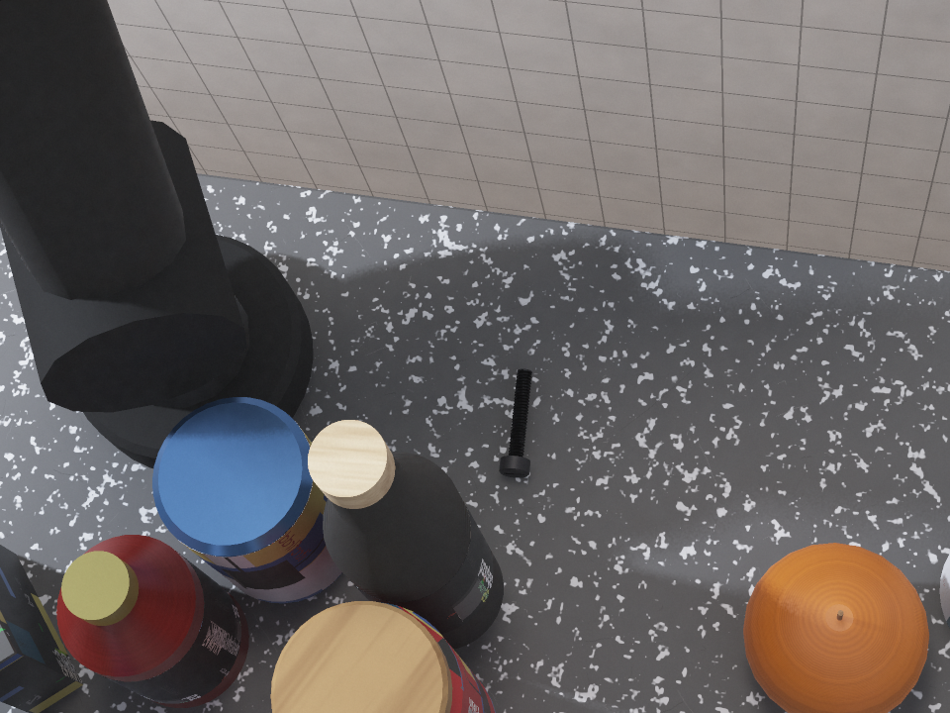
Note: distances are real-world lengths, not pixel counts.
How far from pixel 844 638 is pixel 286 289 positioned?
329 mm

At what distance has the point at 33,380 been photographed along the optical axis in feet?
3.107

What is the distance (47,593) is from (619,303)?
1.070 feet

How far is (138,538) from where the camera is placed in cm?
80.7

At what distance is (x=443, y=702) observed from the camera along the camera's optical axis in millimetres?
716

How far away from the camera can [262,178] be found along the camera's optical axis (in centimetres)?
133.1

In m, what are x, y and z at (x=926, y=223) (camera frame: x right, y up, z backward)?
(0.297, 0.087, -1.173)

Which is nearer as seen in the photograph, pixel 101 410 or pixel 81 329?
pixel 81 329

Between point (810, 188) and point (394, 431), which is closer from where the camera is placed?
point (394, 431)

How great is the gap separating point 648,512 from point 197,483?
0.737ft

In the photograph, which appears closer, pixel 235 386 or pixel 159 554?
pixel 159 554

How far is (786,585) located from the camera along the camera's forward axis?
2.585 feet

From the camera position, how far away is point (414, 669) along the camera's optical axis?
0.722 metres

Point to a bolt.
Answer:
(515, 457)

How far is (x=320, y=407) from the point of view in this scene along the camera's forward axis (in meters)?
0.919

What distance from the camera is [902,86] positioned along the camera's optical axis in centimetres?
100.9

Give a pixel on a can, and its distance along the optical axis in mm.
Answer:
(245, 498), 792 mm

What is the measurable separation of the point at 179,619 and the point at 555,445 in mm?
213

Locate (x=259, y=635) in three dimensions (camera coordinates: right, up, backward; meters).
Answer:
(-0.106, -0.138, -0.884)
